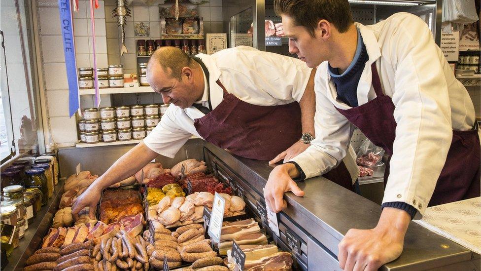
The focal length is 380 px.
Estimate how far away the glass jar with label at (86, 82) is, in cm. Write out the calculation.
Endpoints: (78, 83), (93, 83)
True span ≈ 14.0 cm
Span in pixels = 93 − 78 = 15 px
Depth = focal length × true span ÷ span in pixels = 380 × 14.0 ÷ 15 = 354.7 cm
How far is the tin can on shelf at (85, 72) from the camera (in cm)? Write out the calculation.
Endpoints: (78, 72), (93, 72)
True span ≈ 13.9 cm
Span in pixels = 93 − 78 = 15 px
Depth = focal length × true span ÷ span in pixels = 380 × 13.9 ÷ 15 = 352.1 cm
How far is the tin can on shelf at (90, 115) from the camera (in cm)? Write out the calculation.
Endpoints: (82, 114), (99, 114)
True span ≈ 15.9 cm
Span in pixels = 99 − 82 = 17 px
Depth = focal length × true span ÷ span in pixels = 380 × 15.9 ÷ 17 = 355.4 cm
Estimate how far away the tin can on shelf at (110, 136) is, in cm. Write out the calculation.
Endpoints: (101, 135), (117, 135)
True span ≈ 14.4 cm
Span in pixels = 117 − 101 = 16 px
Depth = focal length × true span ÷ span in pixels = 380 × 14.4 ÷ 16 = 342.0 cm
